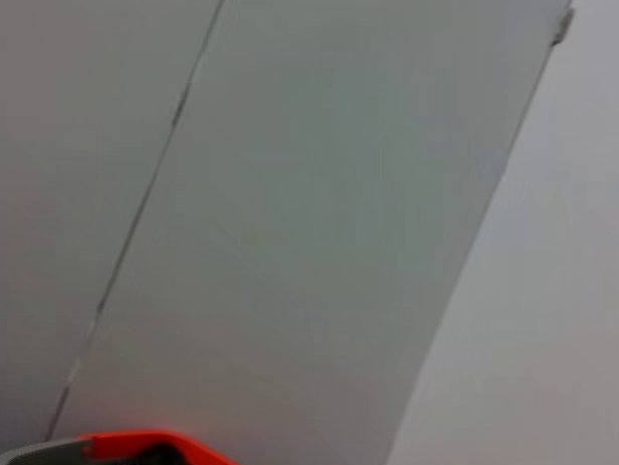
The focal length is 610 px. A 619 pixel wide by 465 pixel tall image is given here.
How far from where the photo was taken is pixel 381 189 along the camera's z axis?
2.264 feet

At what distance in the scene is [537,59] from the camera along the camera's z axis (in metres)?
0.74

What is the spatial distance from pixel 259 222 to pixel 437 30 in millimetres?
292

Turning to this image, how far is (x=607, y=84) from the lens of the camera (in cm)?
67.3

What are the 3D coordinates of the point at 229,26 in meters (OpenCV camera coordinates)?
(-0.078, -0.202, 0.604)

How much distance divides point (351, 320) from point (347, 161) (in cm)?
18.3

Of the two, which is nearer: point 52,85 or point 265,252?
point 52,85

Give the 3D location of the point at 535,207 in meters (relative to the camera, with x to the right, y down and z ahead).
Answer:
(0.256, -0.028, 0.692)

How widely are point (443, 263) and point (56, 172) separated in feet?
1.43

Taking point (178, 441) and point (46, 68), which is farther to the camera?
point (178, 441)

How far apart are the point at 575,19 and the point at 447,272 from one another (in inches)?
13.34

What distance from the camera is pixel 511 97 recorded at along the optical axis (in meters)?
0.73

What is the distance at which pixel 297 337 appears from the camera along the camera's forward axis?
683 mm

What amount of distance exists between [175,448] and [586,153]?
0.54 meters

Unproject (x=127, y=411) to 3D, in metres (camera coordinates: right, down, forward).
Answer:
(-0.186, 0.184, 0.636)

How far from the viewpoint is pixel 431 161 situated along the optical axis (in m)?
0.71

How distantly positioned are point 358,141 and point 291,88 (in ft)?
0.31

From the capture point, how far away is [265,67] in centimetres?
62.2

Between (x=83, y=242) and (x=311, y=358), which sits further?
(x=311, y=358)

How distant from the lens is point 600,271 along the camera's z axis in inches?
23.35

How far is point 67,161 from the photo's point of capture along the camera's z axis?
0.58 meters
